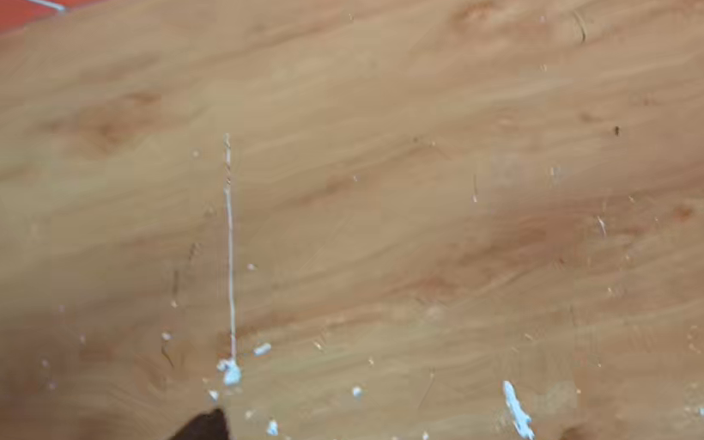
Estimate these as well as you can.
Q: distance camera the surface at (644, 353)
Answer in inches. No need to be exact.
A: about 11 inches
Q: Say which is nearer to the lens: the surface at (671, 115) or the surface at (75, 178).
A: the surface at (671, 115)
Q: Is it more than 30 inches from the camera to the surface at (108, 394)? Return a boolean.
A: false
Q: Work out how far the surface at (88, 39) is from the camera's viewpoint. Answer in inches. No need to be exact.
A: about 24 inches
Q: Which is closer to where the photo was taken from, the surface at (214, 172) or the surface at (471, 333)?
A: the surface at (471, 333)
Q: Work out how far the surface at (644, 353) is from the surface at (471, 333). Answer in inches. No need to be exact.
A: about 4 inches
